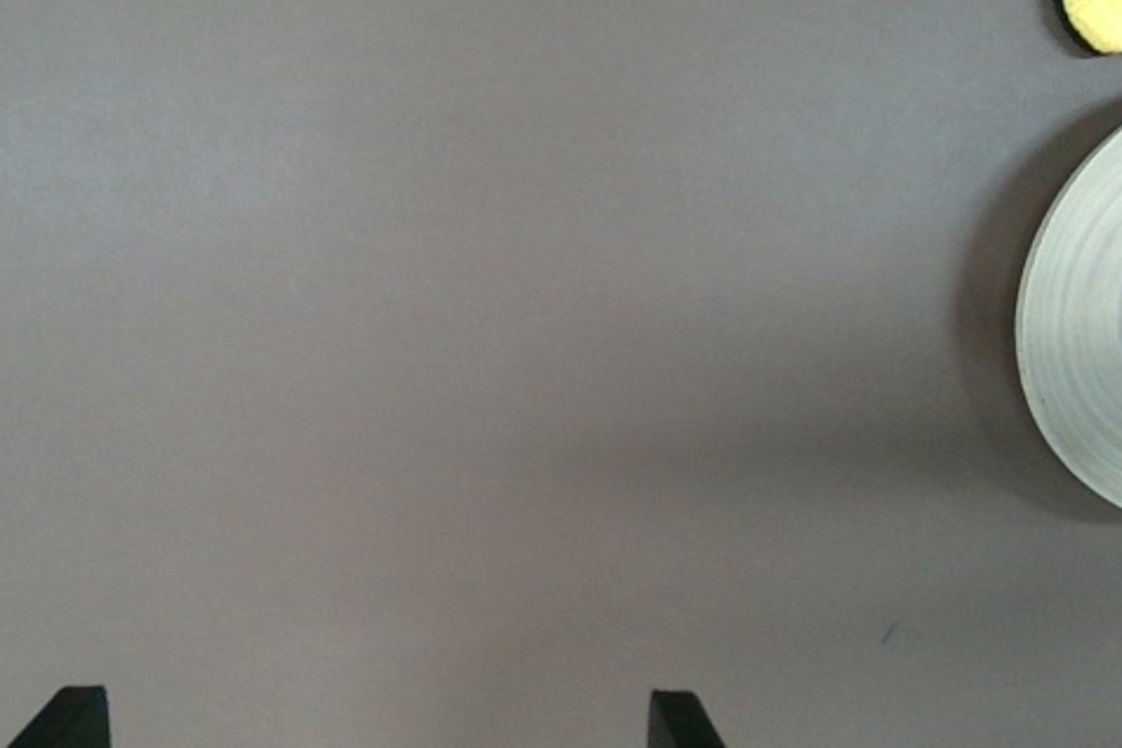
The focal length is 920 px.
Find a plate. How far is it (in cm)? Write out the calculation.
Location: (1101, 281)
Edge pixels: (1099, 147), (1099, 494)
Size in pixels = 494 - 147 = 347 px
Physical size ≈ 23.3 cm
Distance = focal length × physical size / size in pixels = 920 × 23.3 / 347 = 61.8 cm
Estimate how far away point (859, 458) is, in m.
0.644
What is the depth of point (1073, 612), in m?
0.667
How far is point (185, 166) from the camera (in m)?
0.603
